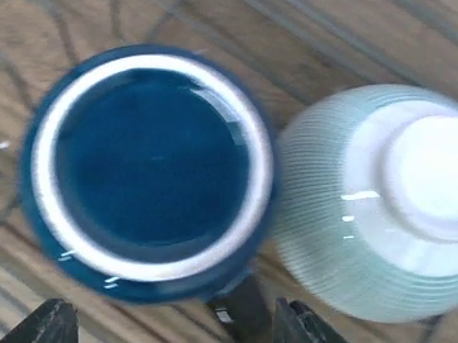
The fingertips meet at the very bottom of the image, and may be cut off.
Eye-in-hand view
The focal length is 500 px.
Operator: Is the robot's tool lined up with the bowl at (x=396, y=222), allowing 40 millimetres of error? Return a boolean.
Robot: False
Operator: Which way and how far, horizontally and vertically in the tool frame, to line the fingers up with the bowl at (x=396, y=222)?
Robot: 8.2 centimetres to the right / 3.0 centimetres down.
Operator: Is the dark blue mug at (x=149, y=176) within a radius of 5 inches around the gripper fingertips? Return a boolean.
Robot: True
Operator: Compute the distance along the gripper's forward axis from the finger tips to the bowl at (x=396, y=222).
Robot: About 8.4 centimetres.
